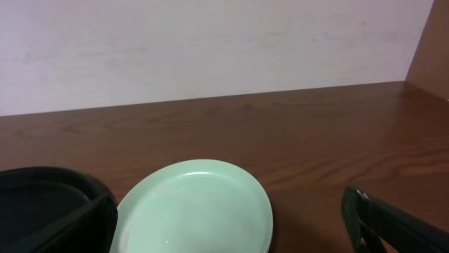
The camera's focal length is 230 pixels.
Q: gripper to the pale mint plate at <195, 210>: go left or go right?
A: left
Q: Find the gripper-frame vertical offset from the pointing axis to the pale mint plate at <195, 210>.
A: 15.3 cm down
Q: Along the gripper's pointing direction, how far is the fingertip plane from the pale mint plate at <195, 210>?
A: roughly 15.2 cm
